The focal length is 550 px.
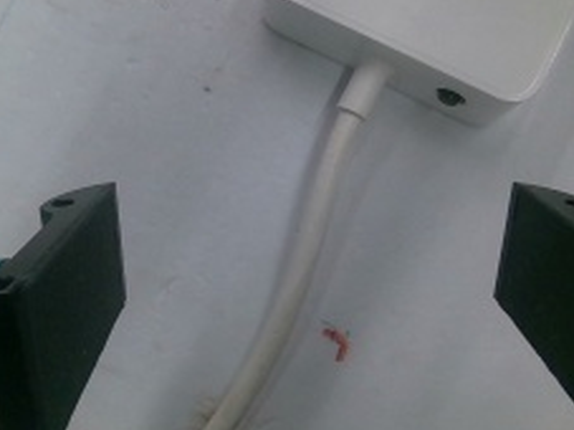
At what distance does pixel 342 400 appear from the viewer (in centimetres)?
17.4

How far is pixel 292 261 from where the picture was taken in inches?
6.81

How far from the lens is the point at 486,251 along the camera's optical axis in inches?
6.96

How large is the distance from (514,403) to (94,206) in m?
0.14

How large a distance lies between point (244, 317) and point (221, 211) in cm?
3.5

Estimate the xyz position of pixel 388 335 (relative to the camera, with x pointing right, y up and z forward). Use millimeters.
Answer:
(32, -38, 175)

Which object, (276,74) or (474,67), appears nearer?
(474,67)

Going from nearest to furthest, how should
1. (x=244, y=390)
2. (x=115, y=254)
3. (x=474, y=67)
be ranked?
(x=115, y=254), (x=474, y=67), (x=244, y=390)

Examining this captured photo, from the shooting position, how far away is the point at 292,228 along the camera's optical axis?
0.582ft

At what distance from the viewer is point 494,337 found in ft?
0.57

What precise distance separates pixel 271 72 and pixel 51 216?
0.348 feet

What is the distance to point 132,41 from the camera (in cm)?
18.2

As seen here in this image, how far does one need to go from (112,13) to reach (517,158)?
0.14 meters

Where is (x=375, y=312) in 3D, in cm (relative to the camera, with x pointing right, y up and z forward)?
(2.8, -3.1, 17.5)

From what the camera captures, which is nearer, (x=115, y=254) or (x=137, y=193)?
(x=115, y=254)

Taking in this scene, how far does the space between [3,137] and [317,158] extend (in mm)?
106

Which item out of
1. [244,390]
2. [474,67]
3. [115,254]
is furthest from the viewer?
[244,390]

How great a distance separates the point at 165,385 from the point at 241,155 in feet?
0.26

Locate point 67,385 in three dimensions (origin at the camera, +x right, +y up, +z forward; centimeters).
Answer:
(-3.4, -2.6, 8.2)

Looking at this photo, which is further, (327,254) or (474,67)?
(327,254)

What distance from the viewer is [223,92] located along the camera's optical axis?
18.1 centimetres

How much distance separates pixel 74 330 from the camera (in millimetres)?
85

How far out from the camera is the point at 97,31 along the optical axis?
0.600 ft
